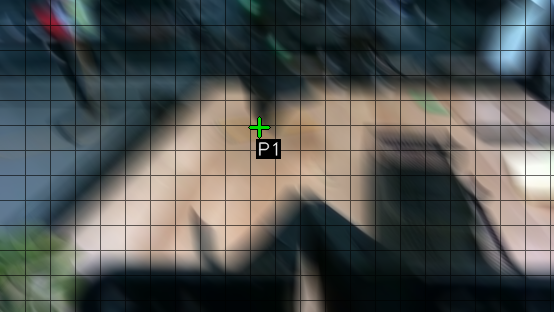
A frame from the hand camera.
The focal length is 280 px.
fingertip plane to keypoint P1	40.7cm.
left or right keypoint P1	Left.
